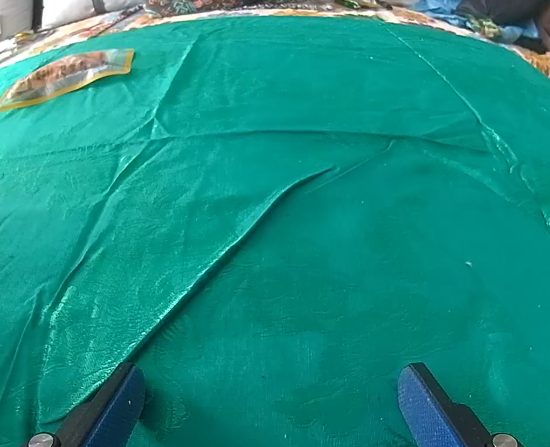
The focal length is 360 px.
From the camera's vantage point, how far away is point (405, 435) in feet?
0.31

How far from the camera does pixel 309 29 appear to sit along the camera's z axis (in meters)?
0.40

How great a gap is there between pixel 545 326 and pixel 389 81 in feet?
0.75

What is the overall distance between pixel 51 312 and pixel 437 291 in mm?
161

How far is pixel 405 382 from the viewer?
0.330 ft

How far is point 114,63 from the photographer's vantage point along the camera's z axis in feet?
1.01

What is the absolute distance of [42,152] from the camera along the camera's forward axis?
21.7 centimetres

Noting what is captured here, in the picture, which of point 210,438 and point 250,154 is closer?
point 210,438

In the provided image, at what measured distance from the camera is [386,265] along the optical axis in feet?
0.47

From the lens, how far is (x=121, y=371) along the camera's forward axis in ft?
0.32

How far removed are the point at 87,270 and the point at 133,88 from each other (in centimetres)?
19.7

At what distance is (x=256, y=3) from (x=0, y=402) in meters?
0.95

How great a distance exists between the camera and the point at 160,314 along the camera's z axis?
128 mm

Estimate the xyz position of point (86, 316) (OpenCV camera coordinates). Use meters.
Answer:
(-0.076, 0.036, 0.126)

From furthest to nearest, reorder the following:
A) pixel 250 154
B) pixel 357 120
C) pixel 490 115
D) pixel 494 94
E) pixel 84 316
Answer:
pixel 494 94 → pixel 490 115 → pixel 357 120 → pixel 250 154 → pixel 84 316

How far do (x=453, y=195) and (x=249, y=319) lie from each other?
126 mm

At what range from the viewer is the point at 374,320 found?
0.13 meters

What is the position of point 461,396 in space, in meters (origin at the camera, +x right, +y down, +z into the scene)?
(0.066, 0.058, 0.102)

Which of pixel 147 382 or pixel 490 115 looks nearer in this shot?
pixel 147 382

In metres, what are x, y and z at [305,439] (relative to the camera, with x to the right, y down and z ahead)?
(0.010, 0.066, 0.096)

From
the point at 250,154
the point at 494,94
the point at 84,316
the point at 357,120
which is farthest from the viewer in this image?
the point at 494,94

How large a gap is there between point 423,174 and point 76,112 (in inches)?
10.35

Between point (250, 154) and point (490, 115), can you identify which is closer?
point (250, 154)
